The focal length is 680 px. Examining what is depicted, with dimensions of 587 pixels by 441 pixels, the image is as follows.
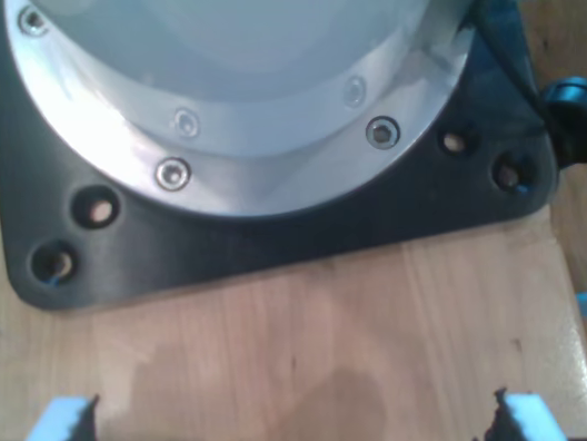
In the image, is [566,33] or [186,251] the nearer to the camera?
[186,251]

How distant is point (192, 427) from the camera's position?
0.574ft

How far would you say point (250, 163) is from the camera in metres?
0.143

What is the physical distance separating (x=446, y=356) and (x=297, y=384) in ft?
0.131

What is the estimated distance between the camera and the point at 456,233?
183 mm

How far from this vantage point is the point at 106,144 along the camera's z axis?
16.7 cm

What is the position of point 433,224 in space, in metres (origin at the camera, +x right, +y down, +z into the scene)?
(0.037, 0.001, 0.180)

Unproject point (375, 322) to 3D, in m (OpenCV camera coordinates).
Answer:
(0.022, 0.027, 0.179)

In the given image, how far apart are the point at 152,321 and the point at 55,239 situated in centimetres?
3.3

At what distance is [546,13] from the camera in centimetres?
103.8

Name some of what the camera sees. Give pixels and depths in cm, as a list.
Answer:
- black arm base plate (287,228): 16.6 cm

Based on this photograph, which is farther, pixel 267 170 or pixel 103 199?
pixel 103 199

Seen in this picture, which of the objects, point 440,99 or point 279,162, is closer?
point 279,162

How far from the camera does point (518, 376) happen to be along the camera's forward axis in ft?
0.580

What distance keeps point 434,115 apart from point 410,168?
14 mm

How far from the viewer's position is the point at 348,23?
0.086 metres

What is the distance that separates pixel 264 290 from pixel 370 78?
0.085 meters

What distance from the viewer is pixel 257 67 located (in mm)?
93
